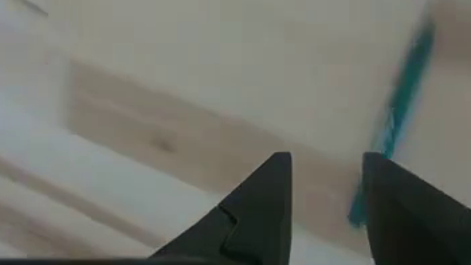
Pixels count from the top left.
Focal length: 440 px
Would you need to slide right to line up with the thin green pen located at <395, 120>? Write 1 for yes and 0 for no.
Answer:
1
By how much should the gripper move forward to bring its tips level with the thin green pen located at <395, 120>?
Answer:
Approximately 0.068 meters.
